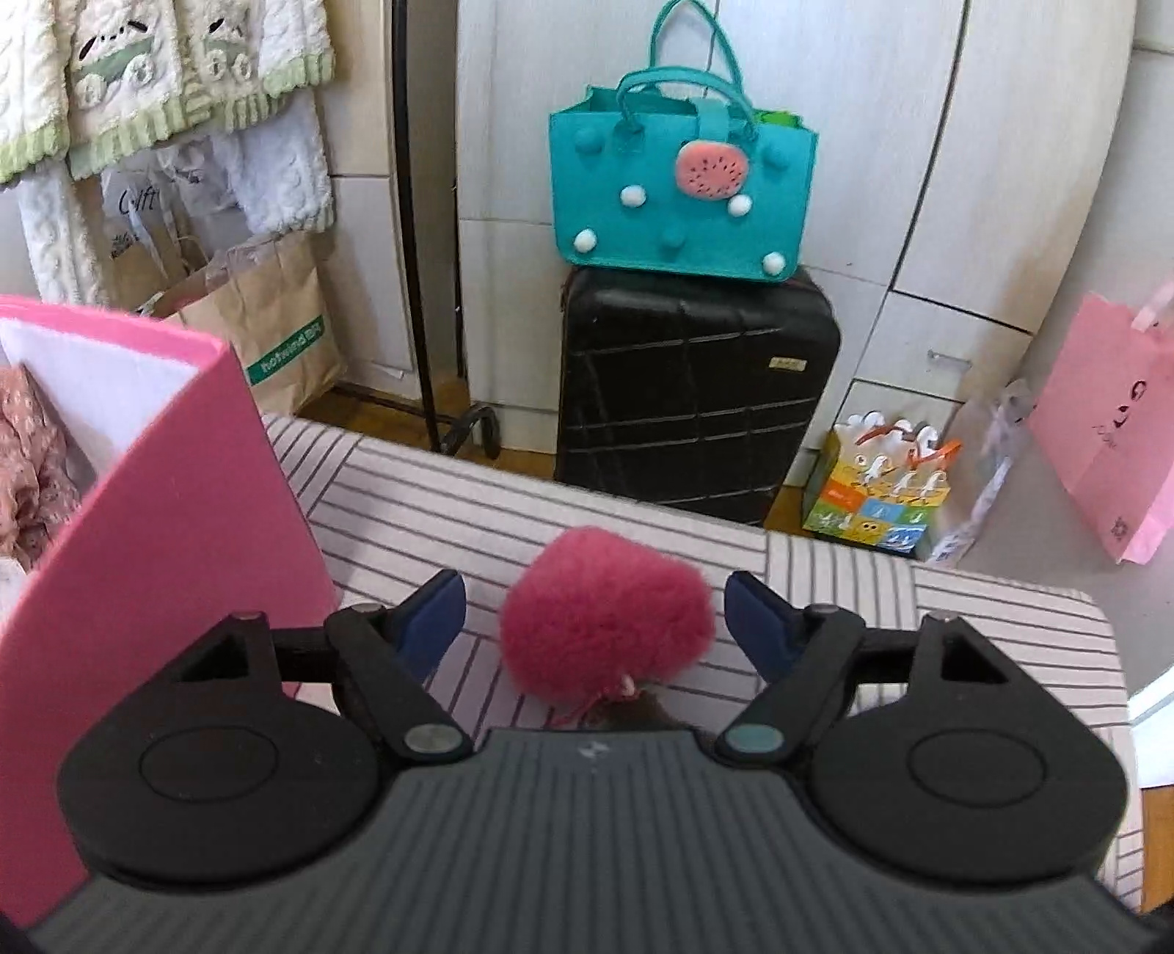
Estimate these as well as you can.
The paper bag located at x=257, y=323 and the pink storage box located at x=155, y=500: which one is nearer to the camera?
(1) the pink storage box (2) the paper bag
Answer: (1) the pink storage box
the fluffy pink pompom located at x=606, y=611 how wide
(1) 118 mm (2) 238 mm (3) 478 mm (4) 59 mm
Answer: (4) 59 mm
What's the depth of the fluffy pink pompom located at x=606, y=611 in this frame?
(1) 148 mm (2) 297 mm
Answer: (1) 148 mm
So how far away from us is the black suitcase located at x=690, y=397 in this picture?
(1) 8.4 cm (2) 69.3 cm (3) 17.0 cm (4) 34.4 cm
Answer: (2) 69.3 cm
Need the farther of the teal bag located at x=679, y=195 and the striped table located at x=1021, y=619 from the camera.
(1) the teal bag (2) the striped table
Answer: (1) the teal bag
